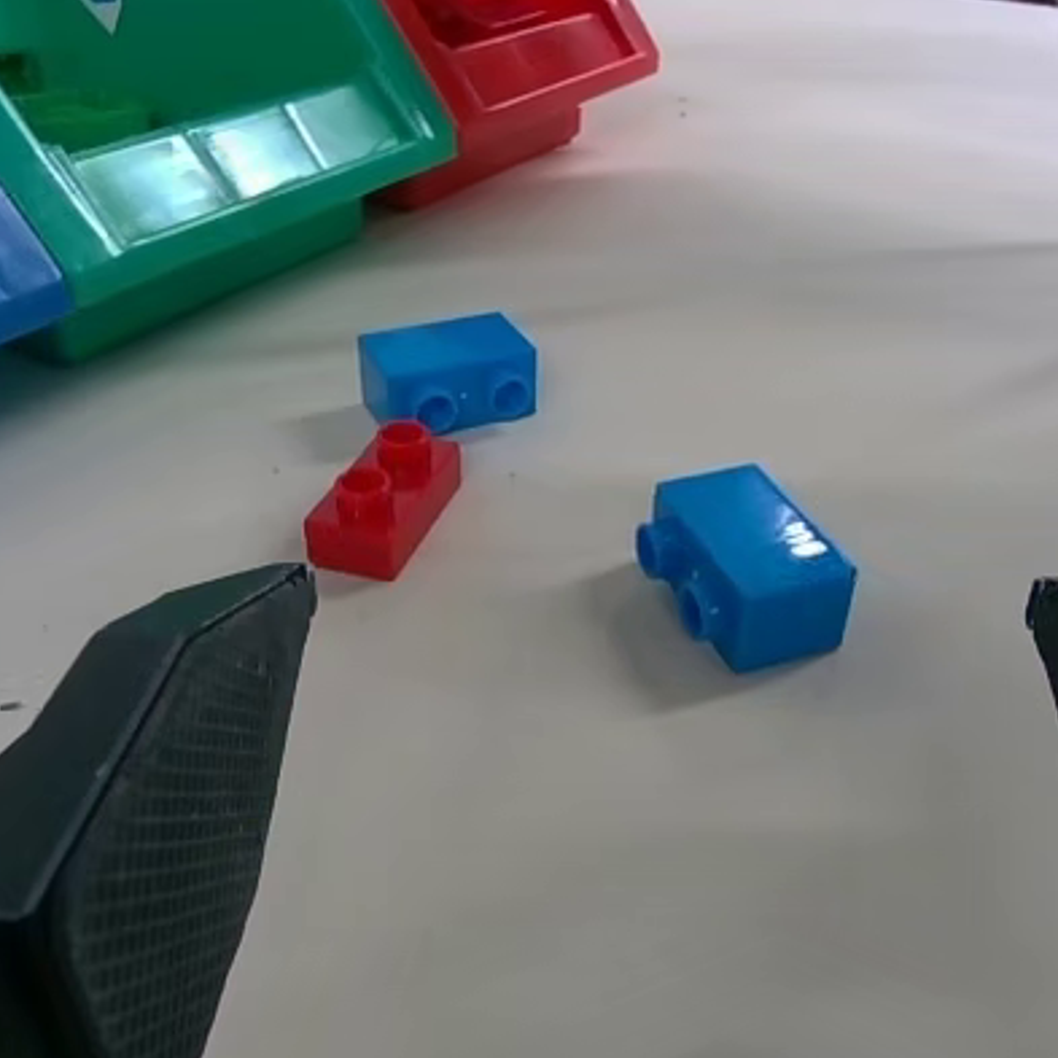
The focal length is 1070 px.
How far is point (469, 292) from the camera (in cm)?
27.9
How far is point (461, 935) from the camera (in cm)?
12.3
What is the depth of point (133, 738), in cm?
6.6
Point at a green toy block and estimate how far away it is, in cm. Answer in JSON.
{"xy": [187, 149], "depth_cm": 22.2}
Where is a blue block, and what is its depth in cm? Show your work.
Location: (760, 580)
Edges: (658, 485), (824, 650)
Apparent span = √((824 − 658)² + (650 − 485)²) = 234 px
True span ≈ 3.8 cm
Depth = focal length × true span / apparent span = 1070 × 3.8 / 234 = 17.4 cm
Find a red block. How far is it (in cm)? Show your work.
Location: (367, 526)
Edges: (335, 570), (429, 435)
Apparent span = √((429 − 335)² + (570 − 435)²) = 165 px
True span ≈ 2.9 cm
Depth = focal length × true span / apparent span = 1070 × 2.9 / 165 = 18.8 cm
